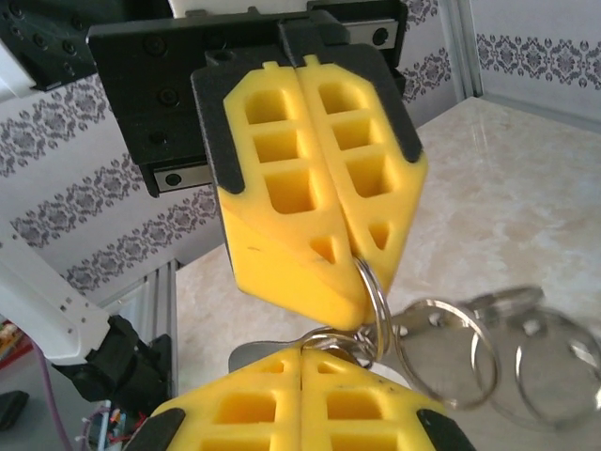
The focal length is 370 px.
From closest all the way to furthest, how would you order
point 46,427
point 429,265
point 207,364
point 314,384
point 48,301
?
point 314,384
point 48,301
point 429,265
point 207,364
point 46,427

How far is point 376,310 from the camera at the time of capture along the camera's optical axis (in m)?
0.078

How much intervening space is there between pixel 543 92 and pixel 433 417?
74.4 centimetres

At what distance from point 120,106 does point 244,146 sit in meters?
0.052

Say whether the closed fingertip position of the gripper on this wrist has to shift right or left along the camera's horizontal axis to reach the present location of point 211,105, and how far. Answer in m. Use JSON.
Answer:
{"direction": "left", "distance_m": 0.022}

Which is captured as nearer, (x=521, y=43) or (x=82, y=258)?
(x=521, y=43)

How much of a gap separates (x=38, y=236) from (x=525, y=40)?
0.933m

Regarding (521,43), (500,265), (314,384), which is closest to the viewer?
(314,384)

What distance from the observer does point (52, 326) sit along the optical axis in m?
0.389

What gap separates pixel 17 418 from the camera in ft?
2.022

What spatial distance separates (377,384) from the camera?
7.2 centimetres

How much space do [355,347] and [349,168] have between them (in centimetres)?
4.7

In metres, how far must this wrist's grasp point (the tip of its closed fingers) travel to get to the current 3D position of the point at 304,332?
0.417

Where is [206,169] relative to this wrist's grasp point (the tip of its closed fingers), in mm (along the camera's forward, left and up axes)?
(51, 38, 59)

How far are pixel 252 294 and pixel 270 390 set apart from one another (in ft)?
0.097

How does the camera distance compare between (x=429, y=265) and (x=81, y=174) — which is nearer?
(x=429, y=265)

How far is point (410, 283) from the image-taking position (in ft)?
1.576

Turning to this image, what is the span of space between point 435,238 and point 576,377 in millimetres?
234

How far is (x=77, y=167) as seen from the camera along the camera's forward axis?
25.63 inches

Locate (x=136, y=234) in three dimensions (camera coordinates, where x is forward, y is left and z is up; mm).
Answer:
(742, 331, -10)

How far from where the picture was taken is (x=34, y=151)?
62.0cm

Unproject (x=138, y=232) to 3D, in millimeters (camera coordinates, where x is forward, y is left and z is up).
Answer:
(740, 326, -6)

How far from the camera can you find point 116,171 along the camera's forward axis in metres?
0.673

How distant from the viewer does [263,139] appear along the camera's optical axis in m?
0.086

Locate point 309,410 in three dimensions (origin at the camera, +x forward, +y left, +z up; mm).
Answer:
(64, -2, -31)

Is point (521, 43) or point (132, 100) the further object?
point (521, 43)

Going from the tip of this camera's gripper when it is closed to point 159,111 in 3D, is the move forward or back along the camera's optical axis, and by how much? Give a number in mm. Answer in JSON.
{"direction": "forward", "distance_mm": 22}
